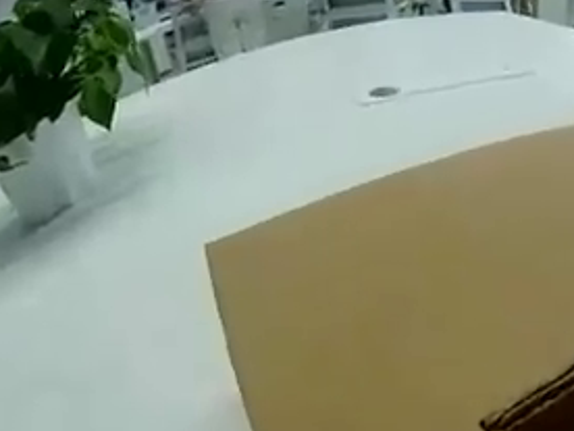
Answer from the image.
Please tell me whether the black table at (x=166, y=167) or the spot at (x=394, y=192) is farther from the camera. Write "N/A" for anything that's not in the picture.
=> N/A
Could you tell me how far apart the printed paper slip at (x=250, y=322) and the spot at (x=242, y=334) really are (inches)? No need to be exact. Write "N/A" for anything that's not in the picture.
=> N/A
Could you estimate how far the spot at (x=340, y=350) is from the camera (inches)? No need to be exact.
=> Around 4 in.
